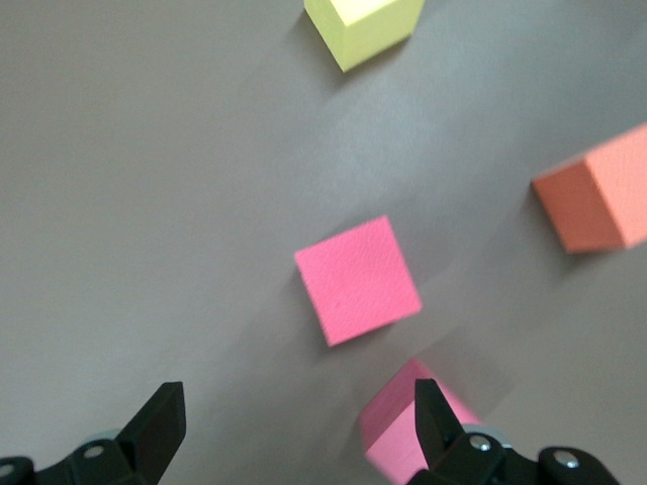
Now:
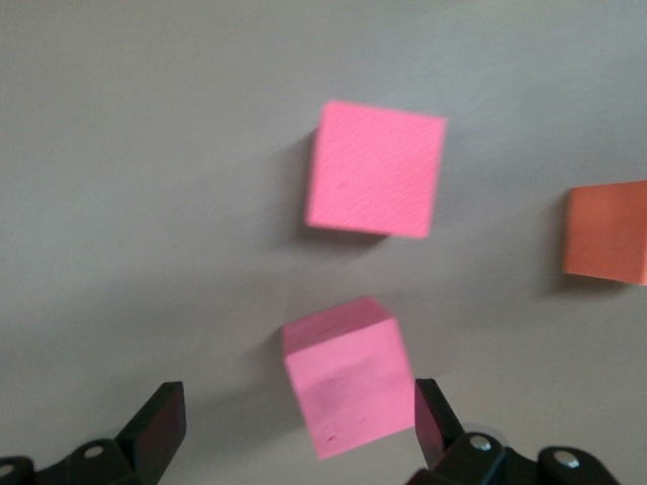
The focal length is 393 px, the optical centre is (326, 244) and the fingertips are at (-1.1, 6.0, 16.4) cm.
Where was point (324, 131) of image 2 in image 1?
[304, 275]
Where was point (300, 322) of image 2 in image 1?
[371, 409]
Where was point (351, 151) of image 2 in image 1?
[331, 277]
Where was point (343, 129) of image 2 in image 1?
[316, 267]
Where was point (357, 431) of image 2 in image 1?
out of view
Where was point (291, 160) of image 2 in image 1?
[296, 288]
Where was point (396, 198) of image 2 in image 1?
[383, 292]
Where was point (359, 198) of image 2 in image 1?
[356, 307]
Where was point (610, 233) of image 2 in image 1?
[579, 209]
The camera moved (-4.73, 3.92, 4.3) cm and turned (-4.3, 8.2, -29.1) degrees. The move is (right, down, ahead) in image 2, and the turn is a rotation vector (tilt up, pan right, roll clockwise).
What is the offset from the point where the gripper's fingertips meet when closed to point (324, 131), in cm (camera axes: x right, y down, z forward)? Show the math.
Same point in image 1: (304, 275)
Lens distortion: small
Without the rotation = (304, 275) rotated by (4.3, -8.2, 29.1) degrees = (244, 218)
Parallax in y = 218 − 131 = 87 px
Pixels from centre = 218 − 244 = -26 px
Depth = (focal length × move down − pixels from centre × move ahead) ÷ parallax = (393 × 3.92 − (-26) × 4.3) ÷ 87 = (1540.56 − (-111.8)) ÷ 87 = 1652.36 ÷ 87 = 19.0 cm
Right of the camera = (x − centre x) × depth ÷ focal length = (324 − 326) × 19.0 ÷ 393 = -0.1 cm
Down from the camera = (y − centre y) × depth ÷ focal length = (131 − 244) × 19.0 ÷ 393 = -5.5 cm
Offset = (right, down, depth) − fingertips = (-0.1, -5.5, 19.0) − (-1.1, 6.0, 16.4) = (1.0, -11.5, 2.6) cm
Is that point where the fingertips would close? no
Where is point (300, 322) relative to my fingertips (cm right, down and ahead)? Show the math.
Same point in image 1: (371, 409)
Lens distortion: small
Without the rotation = (371, 409) rotated by (4.3, -8.2, 29.1) degrees = (240, 365)
Parallax in x = 240 − 300 = -60 px
Pixels from centre = 240 − 326 = -86 px
Depth = (focal length × move right − pixels from centre × move ahead) ÷ parallax = (393 × (-4.73) − (-86) × 4.3) ÷ (-60) = (-1858.89 − (-369.8)) ÷ (-60) = -1489.09 ÷ (-60) = 24.8 cm
Right of the camera = (x − centre x) × depth ÷ focal length = (300 − 326) × 24.8 ÷ 393 = -1.6 cm
Down from the camera = (y − centre y) × depth ÷ focal length = (322 − 244) × 24.8 ÷ 393 = 4.9 cm
Offset = (right, down, depth) − fingertips = (-1.6, 4.9, 24.8) − (-1.1, 6.0, 16.4) = (-0.5, -1.1, 8.4) cm
Is that point where the fingertips would close? no
